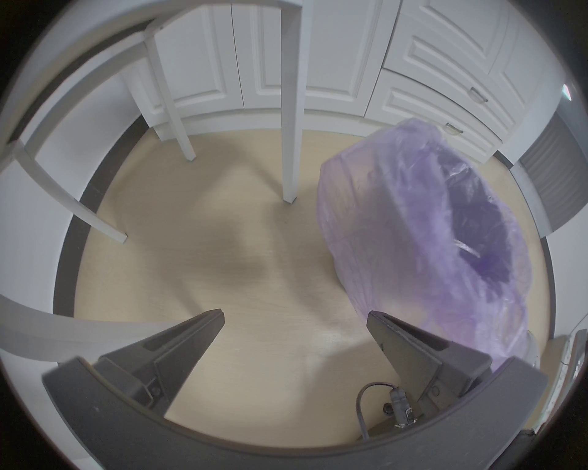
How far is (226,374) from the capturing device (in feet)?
0.752

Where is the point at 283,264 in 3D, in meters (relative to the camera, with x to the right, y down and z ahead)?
(-0.021, 0.059, 0.321)

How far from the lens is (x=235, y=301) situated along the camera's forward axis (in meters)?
0.287

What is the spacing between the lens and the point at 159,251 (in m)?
0.315

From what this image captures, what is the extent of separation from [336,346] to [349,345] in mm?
26

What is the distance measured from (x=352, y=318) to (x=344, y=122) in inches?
23.60

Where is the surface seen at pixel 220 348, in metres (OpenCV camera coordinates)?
(-0.141, 0.218, 0.250)

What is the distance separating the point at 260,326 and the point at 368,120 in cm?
68.7

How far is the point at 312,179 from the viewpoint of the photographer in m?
0.414

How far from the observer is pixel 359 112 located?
1.383 ft

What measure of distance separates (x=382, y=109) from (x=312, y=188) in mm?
391

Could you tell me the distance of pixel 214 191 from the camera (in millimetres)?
385

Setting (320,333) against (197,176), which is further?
(197,176)

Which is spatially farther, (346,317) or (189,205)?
(189,205)

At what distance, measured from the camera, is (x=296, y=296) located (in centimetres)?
29.7

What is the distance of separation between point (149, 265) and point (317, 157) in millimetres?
548

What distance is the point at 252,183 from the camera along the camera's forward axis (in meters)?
0.399

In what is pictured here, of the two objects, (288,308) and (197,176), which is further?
(197,176)

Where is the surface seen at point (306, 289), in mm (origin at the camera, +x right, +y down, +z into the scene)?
(24, 107, 304)

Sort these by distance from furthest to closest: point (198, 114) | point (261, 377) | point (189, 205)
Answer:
point (198, 114) → point (189, 205) → point (261, 377)

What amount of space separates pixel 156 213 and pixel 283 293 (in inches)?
16.06

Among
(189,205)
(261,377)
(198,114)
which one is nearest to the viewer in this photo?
(261,377)

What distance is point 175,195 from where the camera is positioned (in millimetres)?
378
